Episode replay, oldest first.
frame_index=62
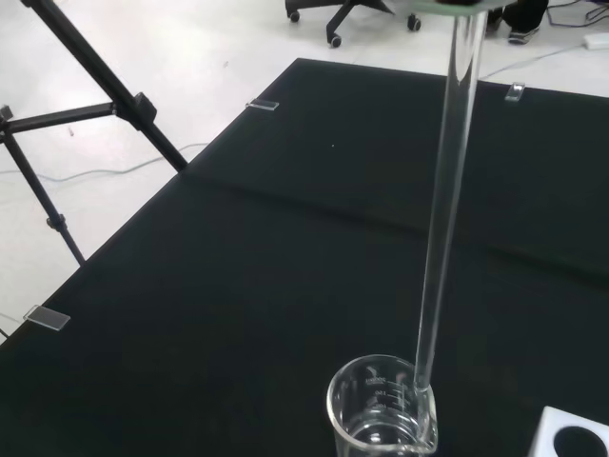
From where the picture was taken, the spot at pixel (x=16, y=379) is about 52.0 centimeters away.
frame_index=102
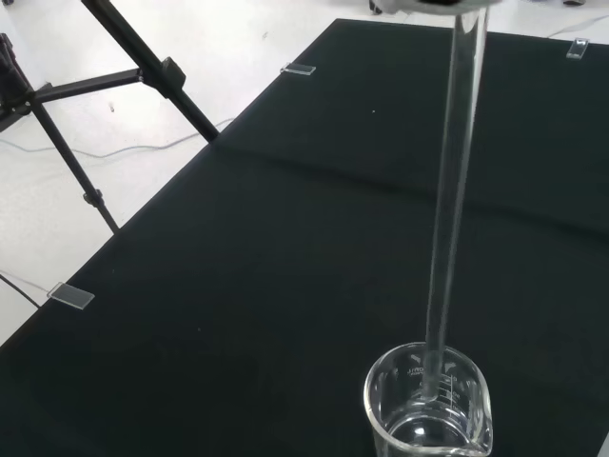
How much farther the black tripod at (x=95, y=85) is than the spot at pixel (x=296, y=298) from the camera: 17.6 centimeters.
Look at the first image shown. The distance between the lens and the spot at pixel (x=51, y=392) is 50.6 centimeters.
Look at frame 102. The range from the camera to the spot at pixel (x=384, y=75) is 74.8 centimeters.
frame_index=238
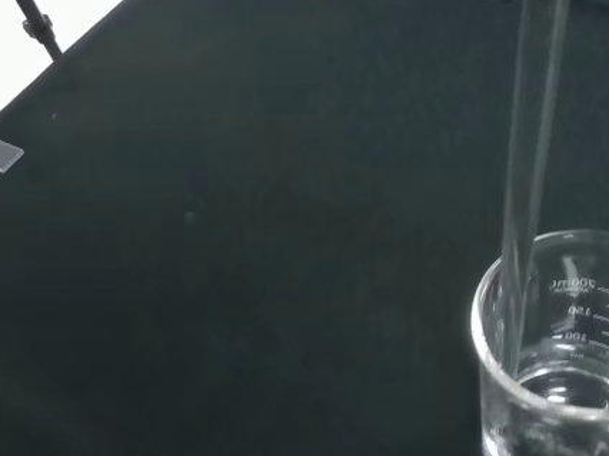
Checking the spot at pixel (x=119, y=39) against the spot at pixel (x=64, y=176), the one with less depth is the spot at pixel (x=64, y=176).
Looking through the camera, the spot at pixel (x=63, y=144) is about 49.2 centimeters away.
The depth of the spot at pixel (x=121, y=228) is 44.4 centimeters.
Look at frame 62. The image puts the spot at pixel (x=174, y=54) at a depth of 263.3 centimeters.
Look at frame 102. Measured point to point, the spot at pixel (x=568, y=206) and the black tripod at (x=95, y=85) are 52.3 centimeters apart.
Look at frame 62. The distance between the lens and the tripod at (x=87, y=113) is 70.8 centimeters.
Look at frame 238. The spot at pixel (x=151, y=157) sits 47.4 centimeters from the camera.
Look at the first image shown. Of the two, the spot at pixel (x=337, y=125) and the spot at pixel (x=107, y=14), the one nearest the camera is the spot at pixel (x=337, y=125).
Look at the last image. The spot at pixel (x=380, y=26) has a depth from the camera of 51.5 centimeters.
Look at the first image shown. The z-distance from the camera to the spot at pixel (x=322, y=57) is 249.3 centimeters.
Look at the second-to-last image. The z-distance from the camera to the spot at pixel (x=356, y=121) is 68.2 centimeters.
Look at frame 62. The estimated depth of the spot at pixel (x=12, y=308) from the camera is 151.1 centimeters.
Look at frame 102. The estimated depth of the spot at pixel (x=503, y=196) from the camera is 55.5 centimeters.
